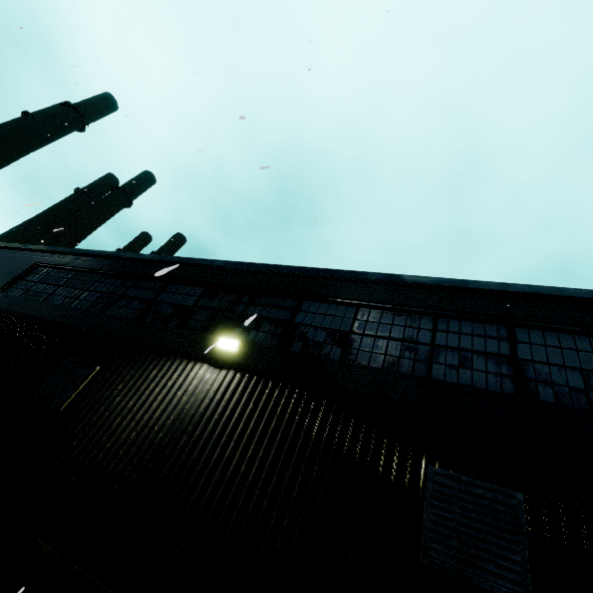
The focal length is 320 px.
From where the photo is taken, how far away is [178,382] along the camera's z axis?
19.3ft

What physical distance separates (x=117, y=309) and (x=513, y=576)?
28.8ft

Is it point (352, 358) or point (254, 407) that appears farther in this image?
point (352, 358)

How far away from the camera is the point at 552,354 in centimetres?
506

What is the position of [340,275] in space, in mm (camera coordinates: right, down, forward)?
(957, -457, 6980)

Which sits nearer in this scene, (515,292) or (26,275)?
(515,292)

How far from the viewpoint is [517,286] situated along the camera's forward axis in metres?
5.78

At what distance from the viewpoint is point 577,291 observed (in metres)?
5.45

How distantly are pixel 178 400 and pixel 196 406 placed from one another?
1.33 ft

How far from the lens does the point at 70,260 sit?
10399mm

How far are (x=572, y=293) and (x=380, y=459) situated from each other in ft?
14.2

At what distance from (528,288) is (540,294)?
7.8 inches

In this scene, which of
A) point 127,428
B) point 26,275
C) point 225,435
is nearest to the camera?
point 225,435

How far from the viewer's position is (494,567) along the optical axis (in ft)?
11.0

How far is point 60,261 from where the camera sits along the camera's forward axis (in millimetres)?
10493

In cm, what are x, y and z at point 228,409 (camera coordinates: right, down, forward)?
(-113, 187, 529)

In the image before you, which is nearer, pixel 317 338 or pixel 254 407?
pixel 254 407

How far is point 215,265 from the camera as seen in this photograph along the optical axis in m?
8.28

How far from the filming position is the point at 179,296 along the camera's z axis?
8035 mm

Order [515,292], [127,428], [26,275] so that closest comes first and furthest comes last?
[127,428], [515,292], [26,275]

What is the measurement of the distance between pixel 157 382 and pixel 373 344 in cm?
409

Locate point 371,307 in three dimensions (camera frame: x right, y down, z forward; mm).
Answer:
(1511, 222, 6482)

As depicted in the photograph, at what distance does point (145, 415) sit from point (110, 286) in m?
5.01
